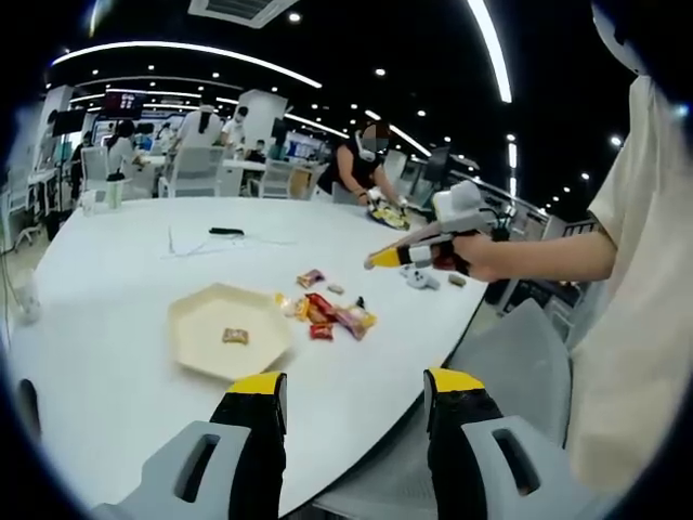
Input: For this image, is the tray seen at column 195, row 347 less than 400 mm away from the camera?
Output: Yes
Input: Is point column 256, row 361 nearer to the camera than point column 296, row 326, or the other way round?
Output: Point column 256, row 361
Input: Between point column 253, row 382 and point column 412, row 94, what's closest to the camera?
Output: Point column 253, row 382
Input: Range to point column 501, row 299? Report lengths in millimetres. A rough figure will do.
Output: About 2709 mm
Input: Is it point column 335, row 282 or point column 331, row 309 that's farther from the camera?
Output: Point column 335, row 282
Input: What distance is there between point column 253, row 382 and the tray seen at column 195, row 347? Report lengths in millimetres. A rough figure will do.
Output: About 265 mm
